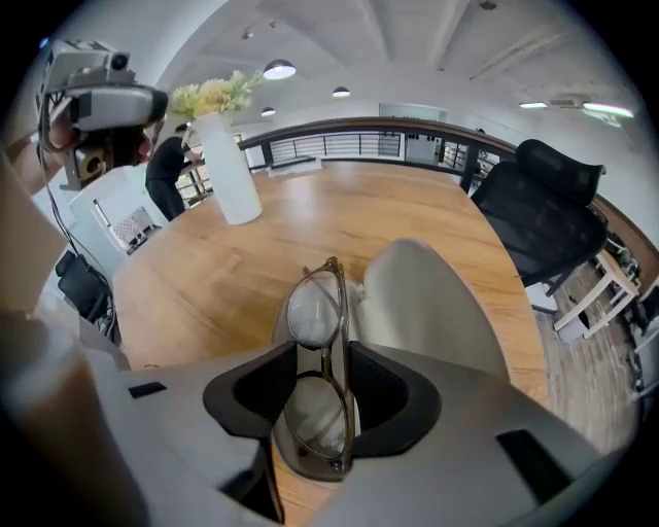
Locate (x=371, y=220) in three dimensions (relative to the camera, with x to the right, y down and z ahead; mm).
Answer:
(84, -85, 287)

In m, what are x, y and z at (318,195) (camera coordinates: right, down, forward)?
(-0.023, -0.190, 0.403)

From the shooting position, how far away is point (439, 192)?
0.390 metres

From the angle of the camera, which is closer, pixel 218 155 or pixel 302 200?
pixel 218 155

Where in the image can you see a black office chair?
(546, 196)

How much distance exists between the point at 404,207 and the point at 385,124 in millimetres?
659

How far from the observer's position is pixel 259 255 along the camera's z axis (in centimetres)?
23.7

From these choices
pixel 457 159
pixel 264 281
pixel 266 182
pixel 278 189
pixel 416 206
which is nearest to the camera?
pixel 264 281

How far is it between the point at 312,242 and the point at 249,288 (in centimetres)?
11.9

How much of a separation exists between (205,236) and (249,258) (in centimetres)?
18.9

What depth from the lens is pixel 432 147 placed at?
15.329ft

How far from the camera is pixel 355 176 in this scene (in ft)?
1.681

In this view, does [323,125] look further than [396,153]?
No

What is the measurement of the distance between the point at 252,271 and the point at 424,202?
1.355ft

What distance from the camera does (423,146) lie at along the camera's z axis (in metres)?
4.833

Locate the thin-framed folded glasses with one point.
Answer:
(314, 318)

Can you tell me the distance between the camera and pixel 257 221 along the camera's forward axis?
32.2cm

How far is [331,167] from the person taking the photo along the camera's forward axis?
0.649 metres

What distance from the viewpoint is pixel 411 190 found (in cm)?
39.8
